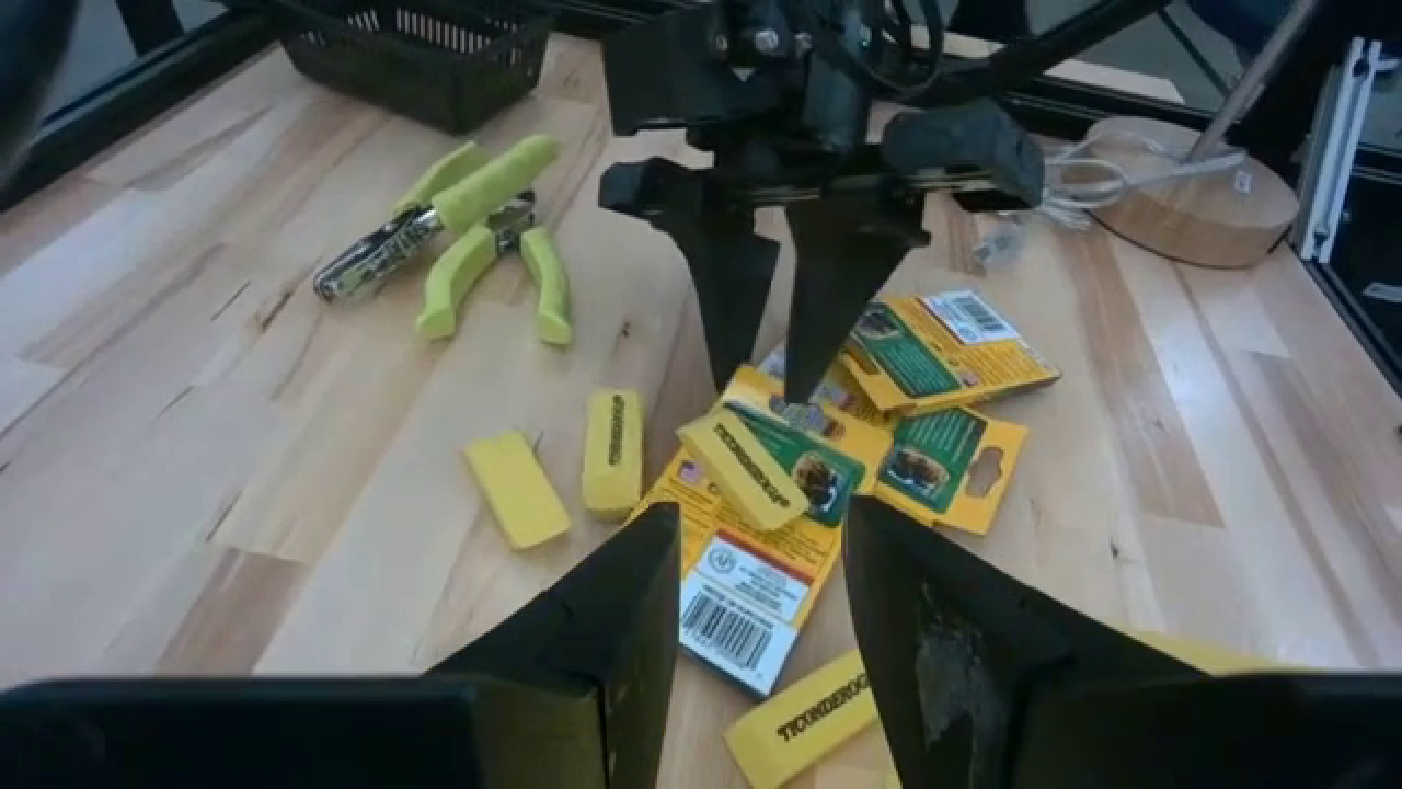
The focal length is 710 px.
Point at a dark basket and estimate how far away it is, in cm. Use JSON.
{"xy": [434, 58], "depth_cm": 39.3}
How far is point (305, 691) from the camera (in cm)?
3.4
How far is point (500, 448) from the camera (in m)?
0.271
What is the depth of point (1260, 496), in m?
0.325
